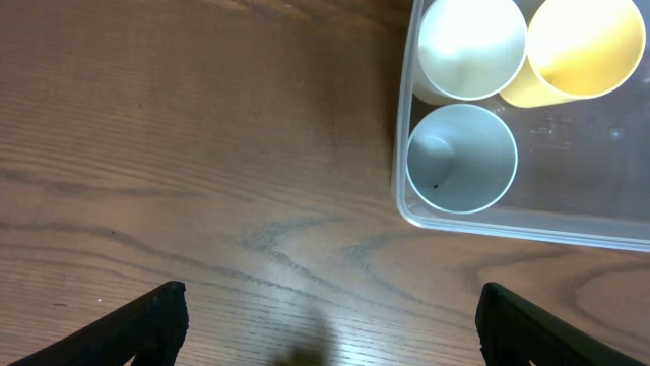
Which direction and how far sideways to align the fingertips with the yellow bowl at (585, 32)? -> Right by 191 millimeters.
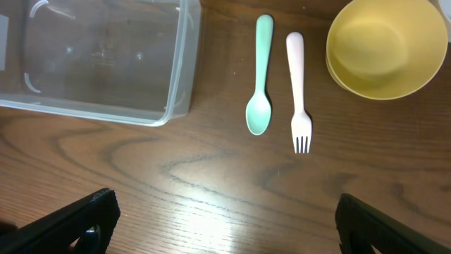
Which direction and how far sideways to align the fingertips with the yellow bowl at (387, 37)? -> Right by 205 millimeters.
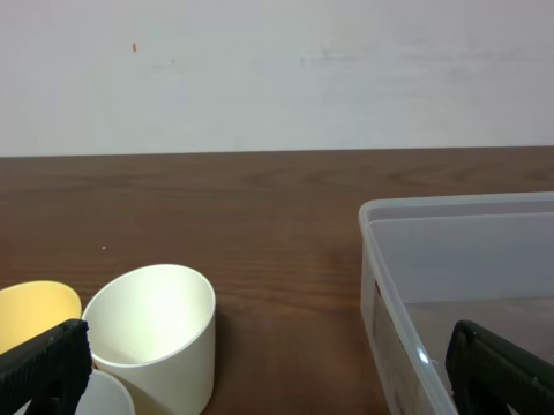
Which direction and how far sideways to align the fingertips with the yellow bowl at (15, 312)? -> Left by 157 millimeters.
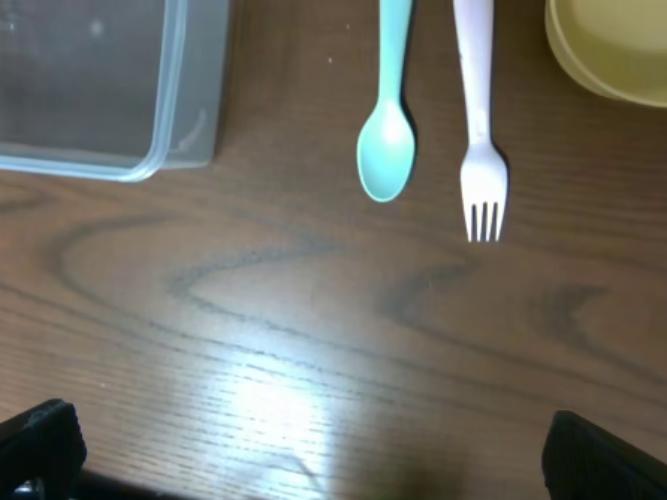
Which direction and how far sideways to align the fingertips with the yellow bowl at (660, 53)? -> Right by 189 millimeters.
